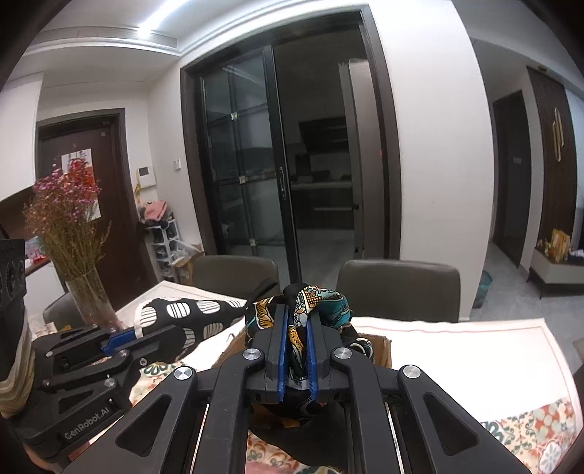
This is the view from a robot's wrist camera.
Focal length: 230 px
how far is the spot at (180, 227) from the colourful printed scarf at (321, 299) in real life
Answer in feet. Just the number.
6.9
how far is the spot at (322, 236) from the spot at (328, 206) in real life
Answer in feet. Just the number.
1.5
how far is the spot at (144, 265) from the spot at (226, 118) in real life
Answer in feet. Just the number.
5.0
how far is the spot at (396, 328) from the spot at (196, 116) in real life
Answer in feet. Just the number.
6.5
Which is nearer in depth, the colourful printed scarf at (321, 299) or the spot at (144, 265)?
colourful printed scarf at (321, 299)
Which one is closer to the lens, the spot at (196, 116) or the spot at (396, 328), in this image?
spot at (396, 328)
Between the spot at (322, 236) and the spot at (226, 118), what's closest to the camera?
spot at (226, 118)
Report the depth value at the spot at (328, 206). Answer in feet. Just the number.
10.9
